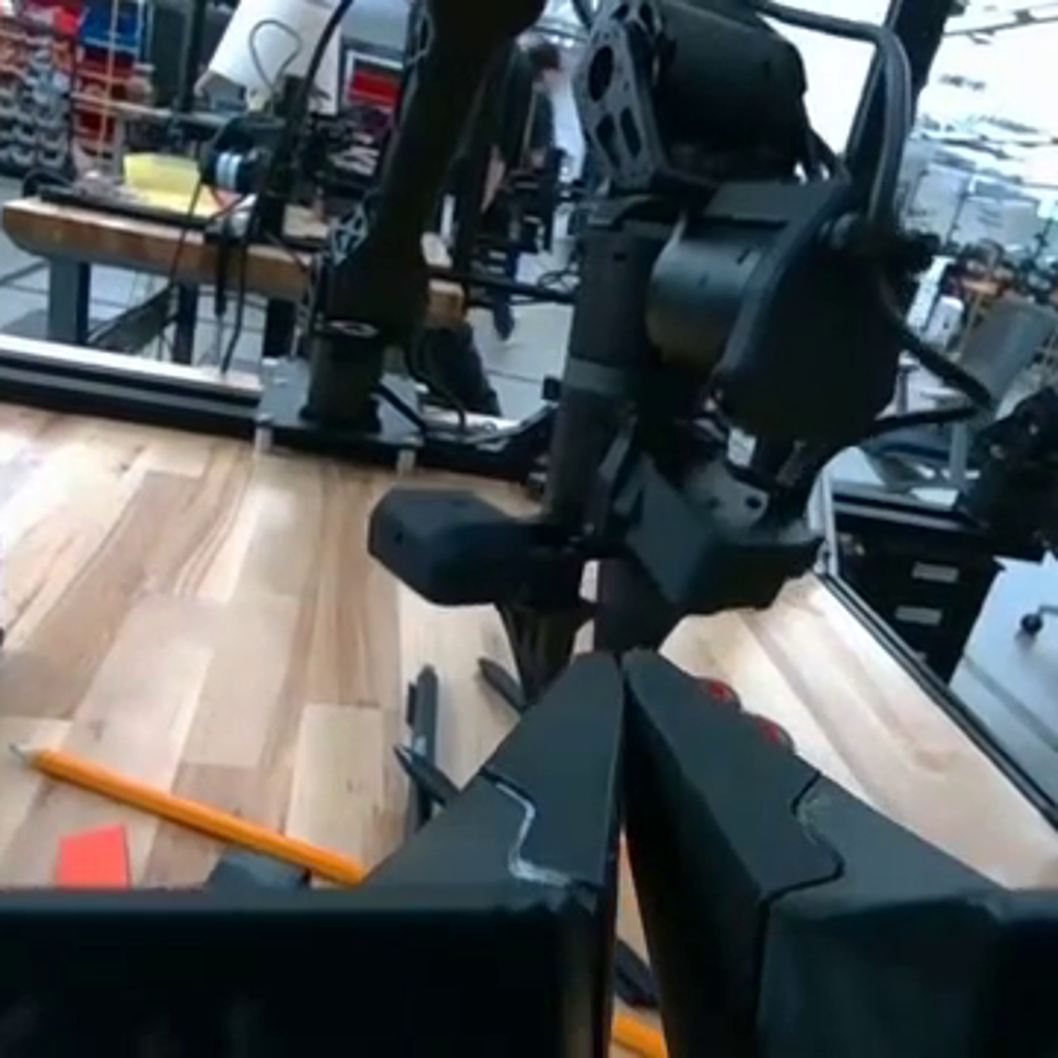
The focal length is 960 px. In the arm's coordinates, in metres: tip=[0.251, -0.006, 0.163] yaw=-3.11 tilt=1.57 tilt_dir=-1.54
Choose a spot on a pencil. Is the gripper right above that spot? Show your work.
Pencil: pixel (51, 762)
Where the gripper would land: below the image
Offset right in the image ≈ -0.160 m
Offset up in the image ≈ 0.199 m
Image right, in the arm's axes = (cos(yaw), sin(yaw)) = (cos(-3.11), sin(-3.11)) = (-1.000, -0.032)
Image up, in the arm's axes = (-sin(yaw), cos(yaw)) = (0.032, -1.000)
Move = offset right × image right + offset up × image up = -0.160 × (-1.000, -0.032) + 0.199 × (0.032, -1.000) = (0.166, -0.194) m
Target = tip + move = (0.251, -0.006) + (0.166, -0.194) = (0.417, -0.200) m
Length of the move = √(0.166² + (-0.194)²) = 0.255 m
Lined up (within 0.02 m)? 0.255 ≥ 0.02, so no
